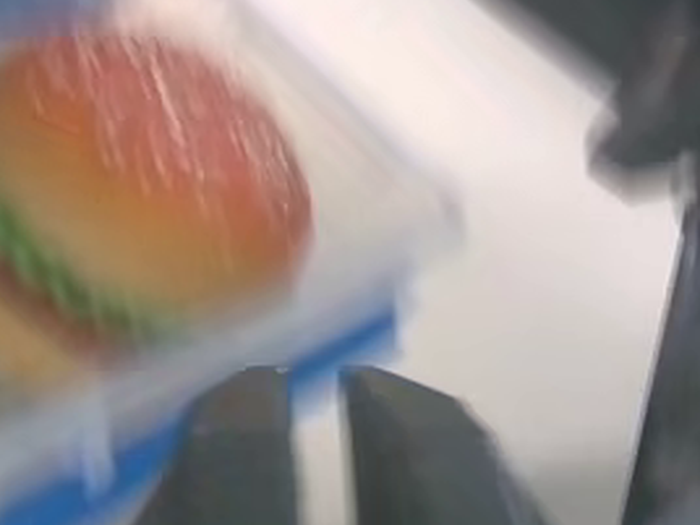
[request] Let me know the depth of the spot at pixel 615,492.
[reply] 36.1 centimetres
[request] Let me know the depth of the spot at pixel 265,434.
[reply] 7.2 centimetres
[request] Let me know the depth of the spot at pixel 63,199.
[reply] 23.4 centimetres
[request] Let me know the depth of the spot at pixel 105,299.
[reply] 23.7 centimetres
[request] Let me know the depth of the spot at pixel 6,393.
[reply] 25.4 centimetres
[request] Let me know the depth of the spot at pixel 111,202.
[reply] 23.4 centimetres
